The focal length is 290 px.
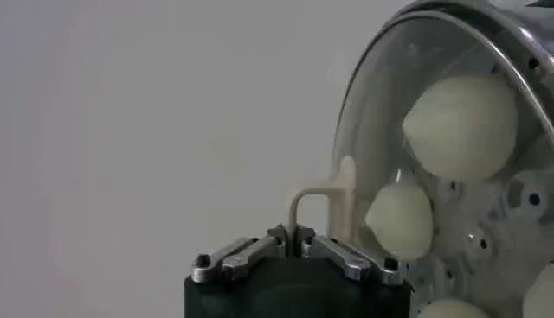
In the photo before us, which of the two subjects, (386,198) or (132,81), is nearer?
(386,198)

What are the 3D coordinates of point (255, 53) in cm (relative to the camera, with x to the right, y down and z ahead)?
(-3.1, -16.9, 45.3)

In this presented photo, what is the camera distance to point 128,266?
0.52m

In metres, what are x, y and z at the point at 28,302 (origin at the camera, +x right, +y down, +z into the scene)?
(-0.461, 0.267, 0.531)

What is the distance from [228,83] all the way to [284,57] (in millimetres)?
99

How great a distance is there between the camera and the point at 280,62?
45.7 cm

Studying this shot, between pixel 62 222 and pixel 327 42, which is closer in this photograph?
pixel 327 42

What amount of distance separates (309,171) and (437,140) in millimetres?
302

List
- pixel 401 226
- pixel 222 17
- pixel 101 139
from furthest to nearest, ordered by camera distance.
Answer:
pixel 101 139
pixel 222 17
pixel 401 226

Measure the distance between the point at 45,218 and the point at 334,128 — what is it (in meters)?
0.54

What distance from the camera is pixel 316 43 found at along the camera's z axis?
452 millimetres

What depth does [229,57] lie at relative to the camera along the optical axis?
0.45 meters

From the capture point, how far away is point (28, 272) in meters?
0.52

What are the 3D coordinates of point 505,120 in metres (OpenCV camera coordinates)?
(0.146, -0.025, 0.179)

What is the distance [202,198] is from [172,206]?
0.06 meters

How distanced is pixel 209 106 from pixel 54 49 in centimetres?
26.7

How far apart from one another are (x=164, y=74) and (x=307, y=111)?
0.24 m

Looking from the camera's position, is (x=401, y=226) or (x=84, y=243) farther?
(x=84, y=243)

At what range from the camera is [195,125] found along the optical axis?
0.47m

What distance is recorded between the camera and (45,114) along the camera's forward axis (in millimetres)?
475

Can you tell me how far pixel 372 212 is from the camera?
0.951 feet

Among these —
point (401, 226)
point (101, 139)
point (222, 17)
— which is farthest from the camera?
point (101, 139)

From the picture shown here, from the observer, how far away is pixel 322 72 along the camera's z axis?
1.512 feet
